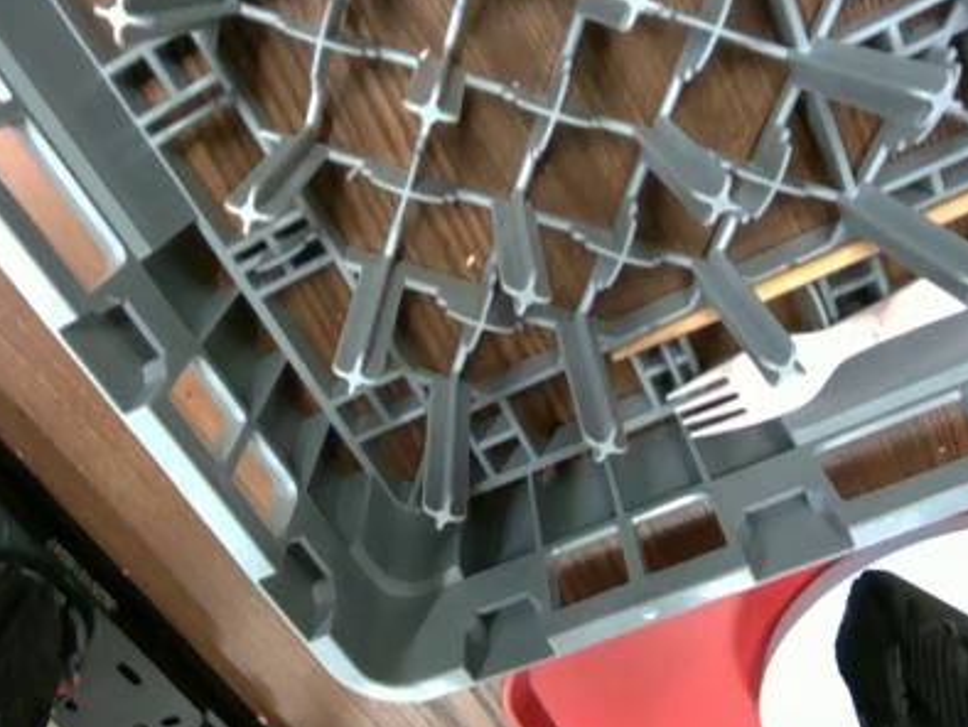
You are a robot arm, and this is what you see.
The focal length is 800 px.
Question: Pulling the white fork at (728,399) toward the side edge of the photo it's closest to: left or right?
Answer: right

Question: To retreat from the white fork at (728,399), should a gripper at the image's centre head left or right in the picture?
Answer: left

